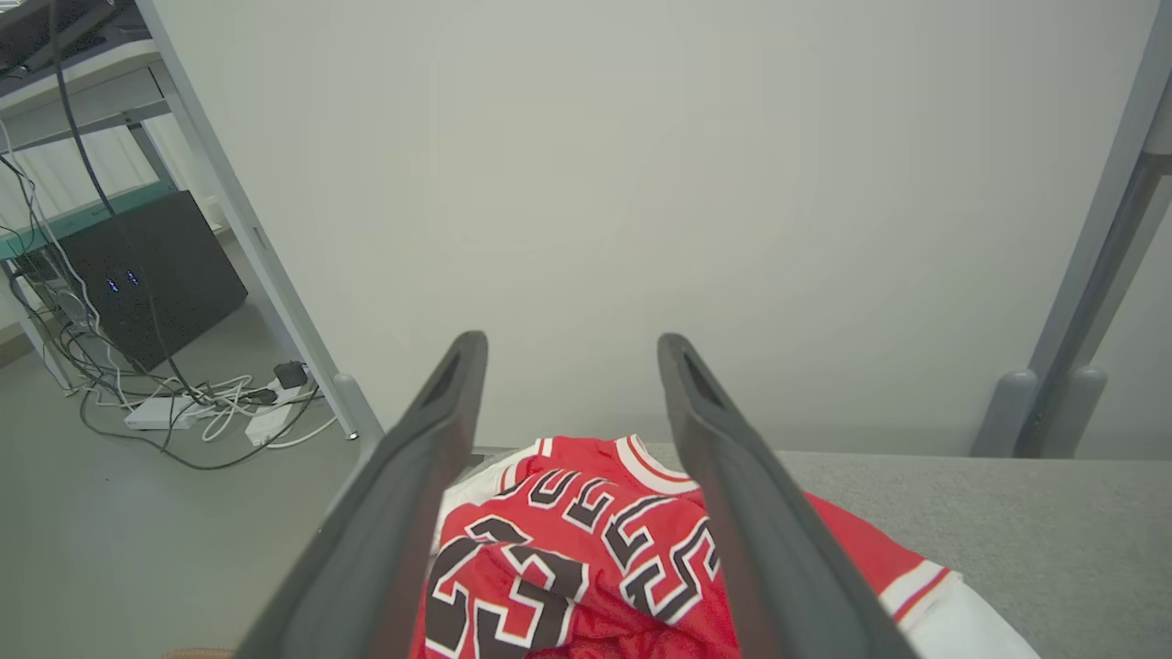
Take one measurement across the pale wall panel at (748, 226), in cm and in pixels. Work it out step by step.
Actual size ≈ 103.0 cm
Opposite edges: (265, 226), (1079, 226)
Size in the image = 1079 - 265 = 814 px
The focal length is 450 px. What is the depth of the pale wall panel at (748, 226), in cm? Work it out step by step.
Distance from the camera = focal length * actual size / size in the image = 450 * 103.0 / 814 = 56.9 cm
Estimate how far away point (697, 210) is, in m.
0.519
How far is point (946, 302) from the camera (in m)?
0.508
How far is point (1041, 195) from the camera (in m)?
0.434
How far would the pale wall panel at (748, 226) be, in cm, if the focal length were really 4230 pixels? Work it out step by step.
Distance from the camera = focal length * actual size / size in the image = 4230 * 103.0 / 814 = 535.2 cm
